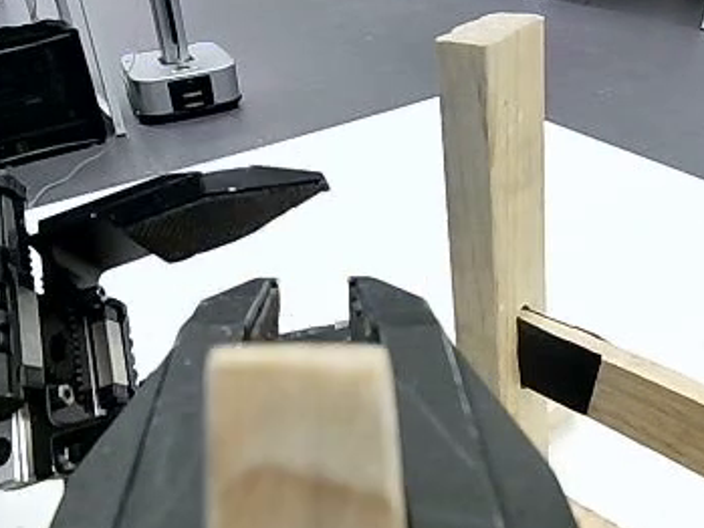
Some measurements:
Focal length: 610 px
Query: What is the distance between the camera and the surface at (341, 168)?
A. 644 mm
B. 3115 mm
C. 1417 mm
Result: A.
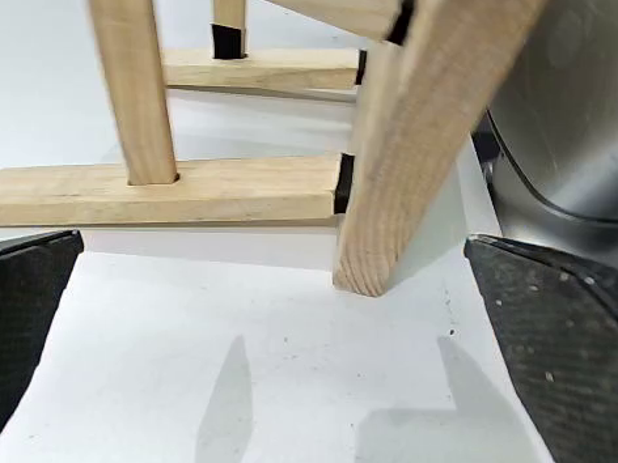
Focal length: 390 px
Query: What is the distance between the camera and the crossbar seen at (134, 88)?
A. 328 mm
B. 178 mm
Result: B.
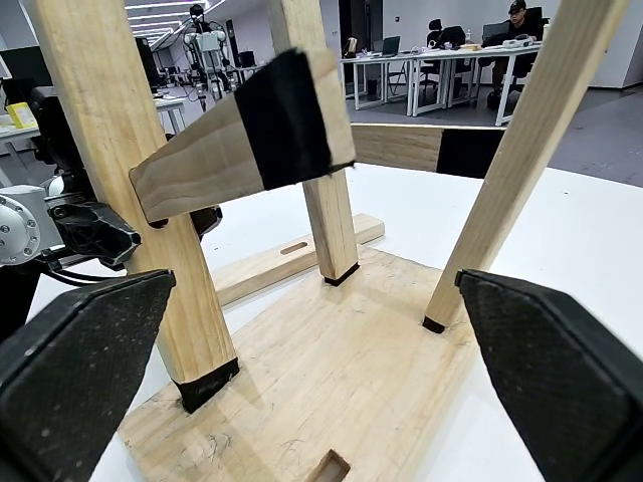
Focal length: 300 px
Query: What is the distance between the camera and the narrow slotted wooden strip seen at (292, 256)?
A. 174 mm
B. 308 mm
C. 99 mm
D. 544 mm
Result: B.
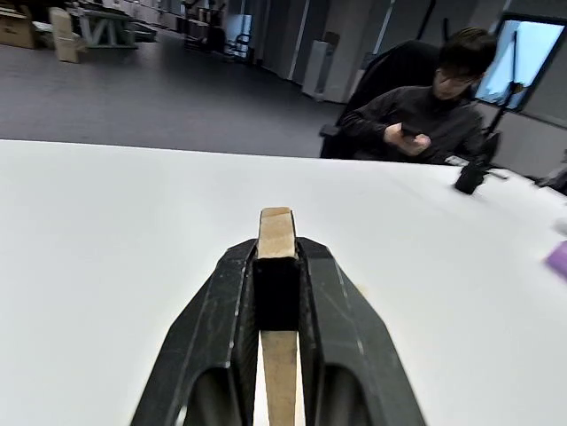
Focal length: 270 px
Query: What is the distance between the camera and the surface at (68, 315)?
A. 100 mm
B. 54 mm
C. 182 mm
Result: C.
